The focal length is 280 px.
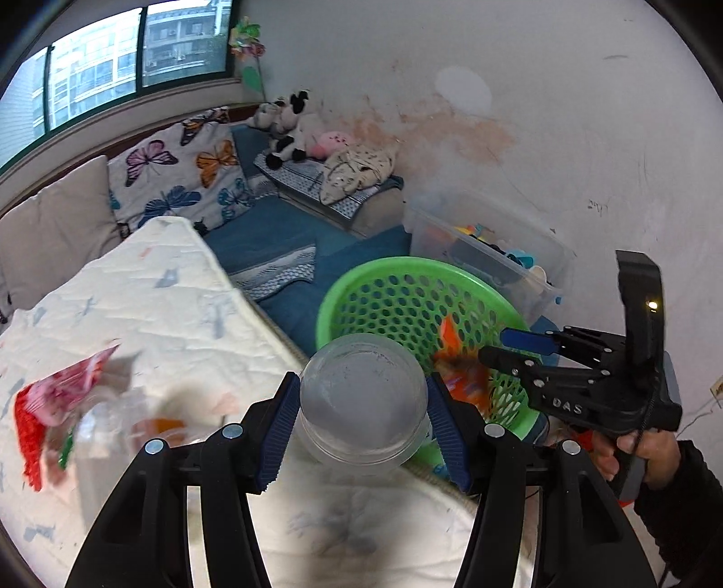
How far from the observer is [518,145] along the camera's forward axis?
24.21 inches

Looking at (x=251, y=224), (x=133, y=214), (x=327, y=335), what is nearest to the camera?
(x=327, y=335)

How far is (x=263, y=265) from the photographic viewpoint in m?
0.813

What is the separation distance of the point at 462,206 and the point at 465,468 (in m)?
0.905

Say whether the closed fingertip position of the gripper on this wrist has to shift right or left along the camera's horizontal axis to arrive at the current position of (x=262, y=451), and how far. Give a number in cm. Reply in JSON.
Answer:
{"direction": "left", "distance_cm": 2.7}

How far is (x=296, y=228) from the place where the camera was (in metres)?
0.996

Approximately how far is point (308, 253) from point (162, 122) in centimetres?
143.3

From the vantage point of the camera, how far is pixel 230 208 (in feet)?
3.257

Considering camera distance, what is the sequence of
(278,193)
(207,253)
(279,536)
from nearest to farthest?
(279,536), (207,253), (278,193)

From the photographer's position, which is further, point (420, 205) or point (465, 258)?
point (420, 205)

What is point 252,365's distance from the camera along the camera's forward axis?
0.778 ft

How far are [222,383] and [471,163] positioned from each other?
0.889 m

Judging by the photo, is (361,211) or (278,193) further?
(278,193)

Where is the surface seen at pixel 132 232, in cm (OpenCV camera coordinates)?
(-81.9, -27.2, 72.2)

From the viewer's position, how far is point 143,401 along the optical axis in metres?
0.189

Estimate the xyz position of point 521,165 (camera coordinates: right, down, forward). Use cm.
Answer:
(47.6, -42.0, 64.1)

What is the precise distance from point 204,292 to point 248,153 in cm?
106.2

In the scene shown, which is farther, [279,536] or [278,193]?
[278,193]

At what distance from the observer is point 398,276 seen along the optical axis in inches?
14.60

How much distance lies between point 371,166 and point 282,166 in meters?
0.449

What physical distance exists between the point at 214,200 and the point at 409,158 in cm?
75.8

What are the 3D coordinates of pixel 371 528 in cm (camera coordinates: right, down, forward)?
(0.8, 15.6, 15.1)

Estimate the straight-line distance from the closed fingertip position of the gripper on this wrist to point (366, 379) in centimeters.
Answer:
0.3

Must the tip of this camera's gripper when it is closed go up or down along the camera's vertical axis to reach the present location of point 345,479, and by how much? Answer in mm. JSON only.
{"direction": "down", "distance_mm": 92}

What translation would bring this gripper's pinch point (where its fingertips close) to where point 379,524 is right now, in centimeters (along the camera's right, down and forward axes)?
(1.4, 11.9, 2.4)

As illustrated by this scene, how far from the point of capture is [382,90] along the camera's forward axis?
80.0 centimetres

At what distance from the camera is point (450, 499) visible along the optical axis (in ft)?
0.554
